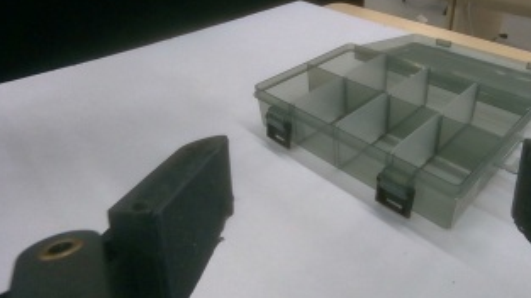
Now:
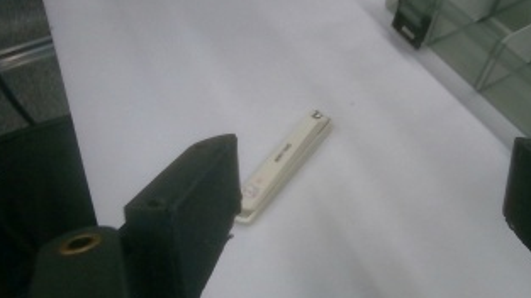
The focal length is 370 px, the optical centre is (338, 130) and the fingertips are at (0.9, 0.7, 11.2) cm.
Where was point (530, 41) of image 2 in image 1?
[365, 123]
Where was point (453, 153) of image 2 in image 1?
[323, 217]
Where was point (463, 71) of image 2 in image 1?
[326, 156]
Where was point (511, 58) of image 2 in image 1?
[349, 137]
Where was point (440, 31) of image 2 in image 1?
[304, 132]
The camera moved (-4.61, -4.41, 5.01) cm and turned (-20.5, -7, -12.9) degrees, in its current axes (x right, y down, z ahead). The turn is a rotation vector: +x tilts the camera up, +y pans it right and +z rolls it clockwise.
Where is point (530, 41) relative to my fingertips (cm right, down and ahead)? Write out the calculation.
Match in image 1: (365, 123)
Lens distortion: small
Without the rotation = (365, 123) rotated by (20.5, 7, 12.9) degrees = (432, -4)
Parallax in x = 432 - 530 = -98 px
Pixels from centre = 432 - 338 = 94 px
Depth = (focal length × move right - pixels from centre × move ahead) / parallax = (370 × (-4.61) - 94 × 5.01) / (-98) = (-1705.7 - 470.94) / (-98) = -2176.64 / (-98) = 22.2 cm
Right of the camera = (x - centre x) × depth / focal length = (530 - 338) × 22.2 / 370 = 11.5 cm
Down from the camera = (y - centre y) × depth / focal length = (41 - 130) × 22.2 / 370 = -5.3 cm
From the fingertips = (right, down, depth) - fingertips = (11.5, -5.3, 22.2) - (0.9, 0.7, 11.2) = (10.6, -6.0, 11.0) cm
Between the fingers? no
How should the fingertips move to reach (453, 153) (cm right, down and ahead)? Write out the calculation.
Match in image 1: (323, 217)
Lens distortion: small
Without the rotation = (323, 217) rotated by (20.5, 7, 12.9) degrees = (364, 83)
Parallax in x = 364 - 453 = -89 px
Pixels from centre = 364 - 338 = 26 px
Depth = (focal length × move right - pixels from centre × move ahead) / parallax = (370 × (-4.61) - 26 × 5.01) / (-89) = (-1705.7 - 130.26) / (-89) = -1835.96 / (-89) = 20.6 cm
Right of the camera = (x - centre x) × depth / focal length = (453 - 338) × 20.6 / 370 = 6.4 cm
Down from the camera = (y - centre y) × depth / focal length = (153 - 130) × 20.6 / 370 = 1.3 cm
From the fingertips = (right, down, depth) - fingertips = (6.4, 1.3, 20.6) - (0.9, 0.7, 11.2) = (5.5, 0.6, 9.4) cm
Between the fingers? no
